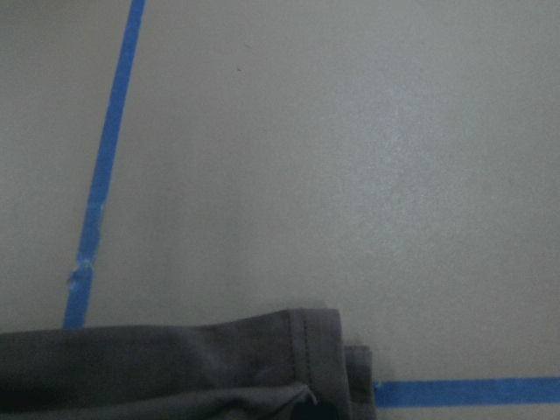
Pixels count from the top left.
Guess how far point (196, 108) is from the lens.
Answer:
0.243 m
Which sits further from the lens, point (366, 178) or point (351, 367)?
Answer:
point (366, 178)
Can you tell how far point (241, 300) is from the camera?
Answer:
0.189 m
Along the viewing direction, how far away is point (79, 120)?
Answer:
0.242 m
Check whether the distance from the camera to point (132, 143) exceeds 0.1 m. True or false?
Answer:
true
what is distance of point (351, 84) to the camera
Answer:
0.247 m
